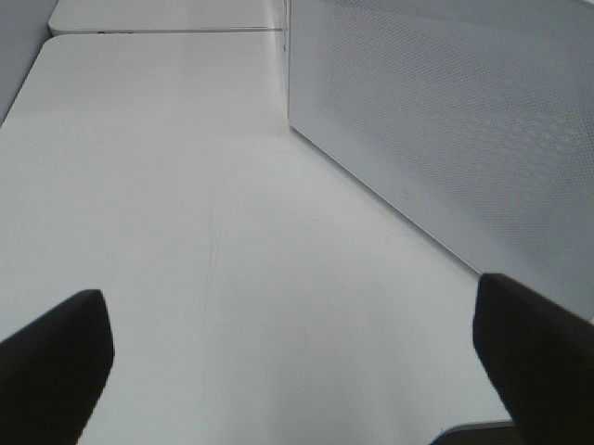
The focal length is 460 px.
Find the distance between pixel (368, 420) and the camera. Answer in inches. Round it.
13in
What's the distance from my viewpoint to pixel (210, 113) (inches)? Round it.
22in
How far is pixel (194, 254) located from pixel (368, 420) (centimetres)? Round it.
21cm
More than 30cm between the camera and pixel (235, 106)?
yes
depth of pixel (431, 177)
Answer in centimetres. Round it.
39cm
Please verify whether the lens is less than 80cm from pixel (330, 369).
yes
